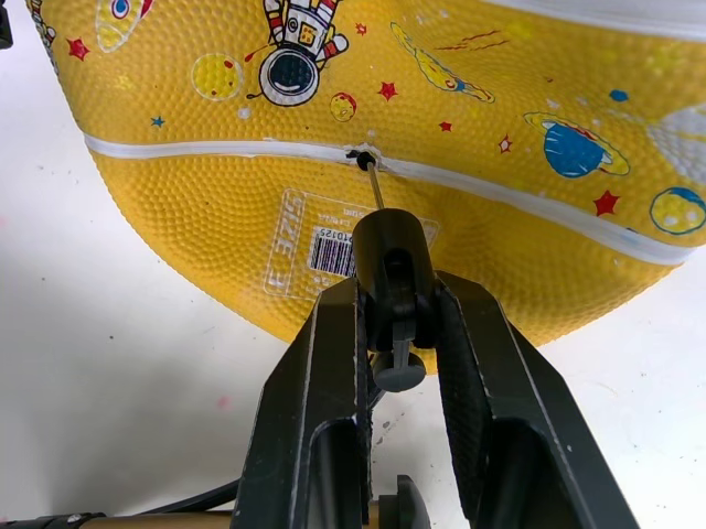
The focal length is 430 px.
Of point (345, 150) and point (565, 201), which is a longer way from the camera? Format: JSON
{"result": "point (345, 150)"}
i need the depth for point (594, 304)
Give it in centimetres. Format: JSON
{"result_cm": 9.6}
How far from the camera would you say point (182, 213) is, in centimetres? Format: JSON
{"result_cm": 12.9}
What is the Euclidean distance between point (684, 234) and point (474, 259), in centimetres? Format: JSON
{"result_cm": 4.5}
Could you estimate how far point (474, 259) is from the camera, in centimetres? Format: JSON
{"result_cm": 11.3}
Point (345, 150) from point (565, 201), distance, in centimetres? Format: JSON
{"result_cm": 6.1}
